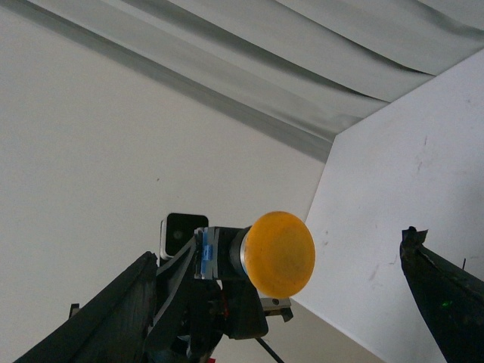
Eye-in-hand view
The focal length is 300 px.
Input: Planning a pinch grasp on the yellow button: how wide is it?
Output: 3.1 centimeters
